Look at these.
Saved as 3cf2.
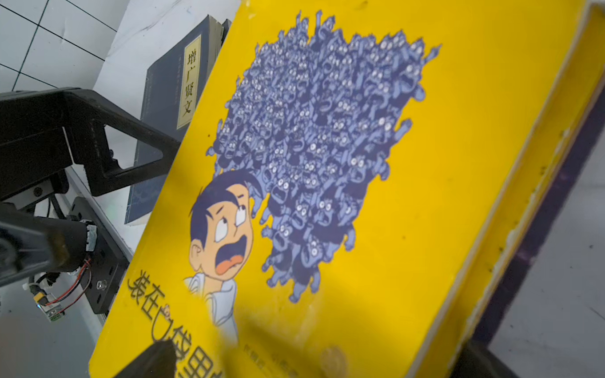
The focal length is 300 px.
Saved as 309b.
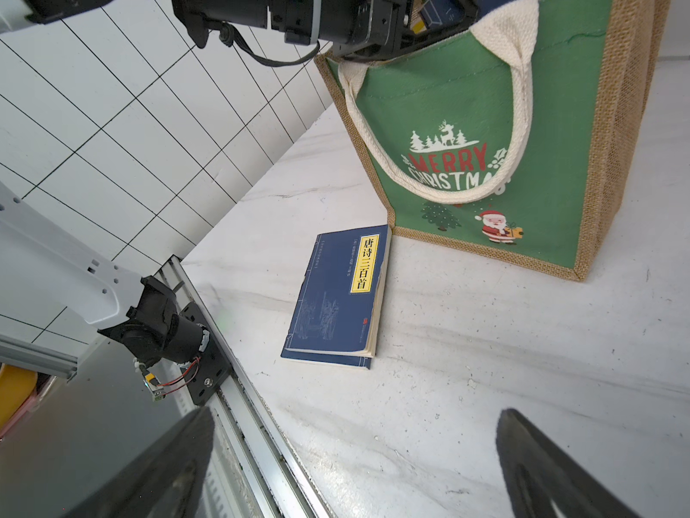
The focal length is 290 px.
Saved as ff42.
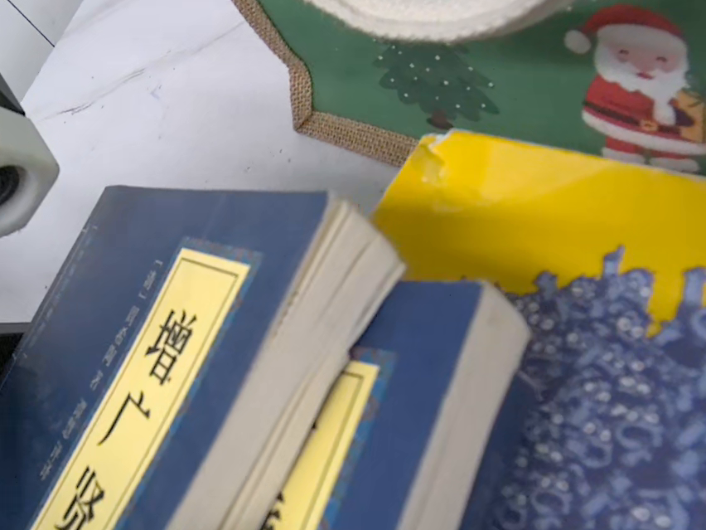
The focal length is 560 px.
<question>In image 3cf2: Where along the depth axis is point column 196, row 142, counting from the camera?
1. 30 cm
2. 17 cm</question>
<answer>2.</answer>
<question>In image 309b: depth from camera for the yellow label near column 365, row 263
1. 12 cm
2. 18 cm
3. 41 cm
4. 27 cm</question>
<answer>3.</answer>
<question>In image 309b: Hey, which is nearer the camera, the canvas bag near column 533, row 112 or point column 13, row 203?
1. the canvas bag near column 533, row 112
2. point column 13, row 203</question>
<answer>1.</answer>
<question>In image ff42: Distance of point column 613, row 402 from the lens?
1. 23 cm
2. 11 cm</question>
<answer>2.</answer>
